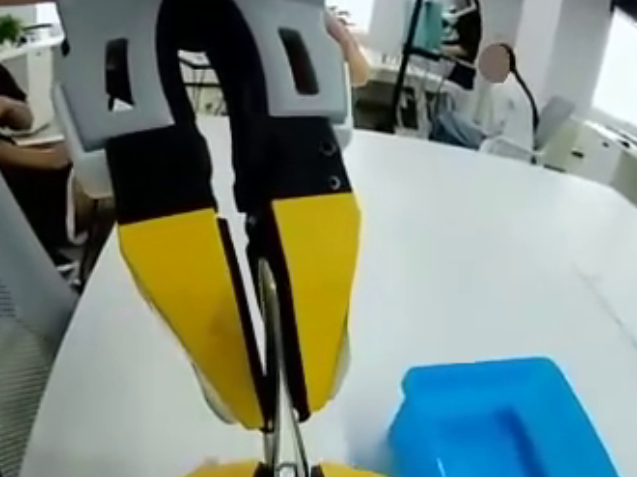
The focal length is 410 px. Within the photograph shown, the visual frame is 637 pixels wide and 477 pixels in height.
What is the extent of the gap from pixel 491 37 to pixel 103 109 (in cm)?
488.4

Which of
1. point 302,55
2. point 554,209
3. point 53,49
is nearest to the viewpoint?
point 302,55

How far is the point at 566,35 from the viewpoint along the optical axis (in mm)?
3181

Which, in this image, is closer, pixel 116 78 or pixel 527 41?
pixel 116 78

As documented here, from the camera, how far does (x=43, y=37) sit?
3038mm

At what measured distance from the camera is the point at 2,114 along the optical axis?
722mm

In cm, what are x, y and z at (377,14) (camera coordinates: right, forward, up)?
(63.6, 378.1, 235.2)

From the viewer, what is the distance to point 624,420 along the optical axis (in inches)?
10.39

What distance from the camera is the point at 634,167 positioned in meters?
2.320

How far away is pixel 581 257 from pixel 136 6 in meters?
0.622

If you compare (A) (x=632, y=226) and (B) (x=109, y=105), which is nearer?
(B) (x=109, y=105)

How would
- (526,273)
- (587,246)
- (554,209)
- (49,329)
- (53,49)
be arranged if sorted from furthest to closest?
(53,49), (554,209), (587,246), (526,273), (49,329)

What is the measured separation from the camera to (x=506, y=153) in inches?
81.34

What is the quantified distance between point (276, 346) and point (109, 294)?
270 mm

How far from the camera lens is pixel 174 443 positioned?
0.668ft

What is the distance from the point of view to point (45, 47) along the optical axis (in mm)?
2507

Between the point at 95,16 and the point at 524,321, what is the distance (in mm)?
408

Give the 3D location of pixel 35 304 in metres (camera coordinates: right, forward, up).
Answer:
(-0.214, 0.253, -0.045)

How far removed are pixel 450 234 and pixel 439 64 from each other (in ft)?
6.663

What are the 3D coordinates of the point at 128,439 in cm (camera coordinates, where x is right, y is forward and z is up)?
(-11.0, 19.7, -11.5)

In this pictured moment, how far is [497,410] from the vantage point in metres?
0.254

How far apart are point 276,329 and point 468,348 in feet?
0.914
